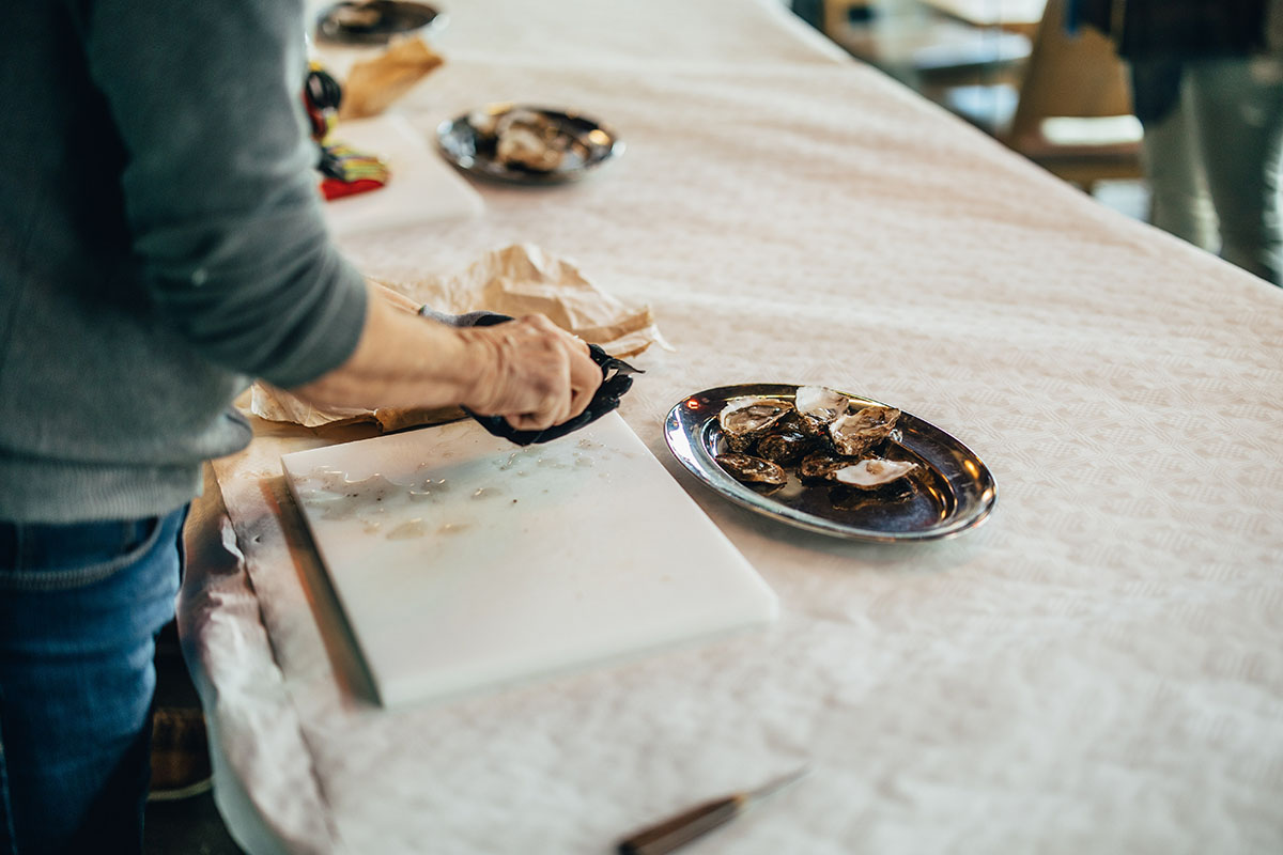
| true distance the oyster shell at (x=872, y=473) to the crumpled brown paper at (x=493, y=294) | 46cm |
